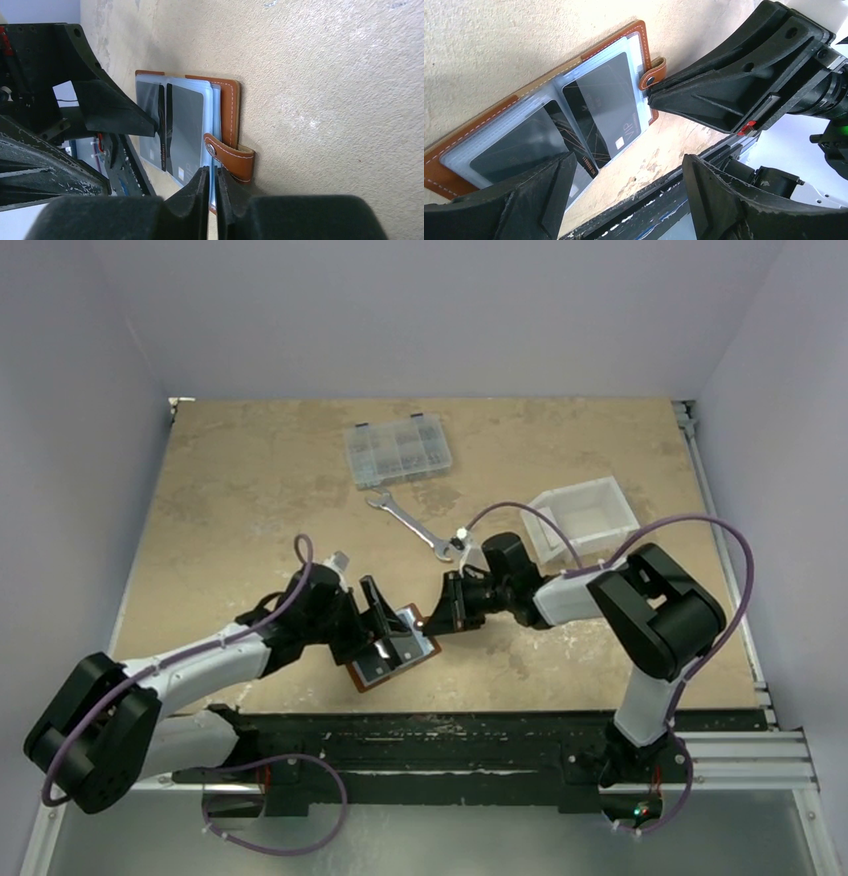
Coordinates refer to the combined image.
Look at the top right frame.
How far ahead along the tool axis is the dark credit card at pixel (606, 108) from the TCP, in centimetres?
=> 3.5 centimetres
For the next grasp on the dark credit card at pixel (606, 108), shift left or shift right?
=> left
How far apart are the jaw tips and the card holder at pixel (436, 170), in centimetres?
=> 10.0 centimetres
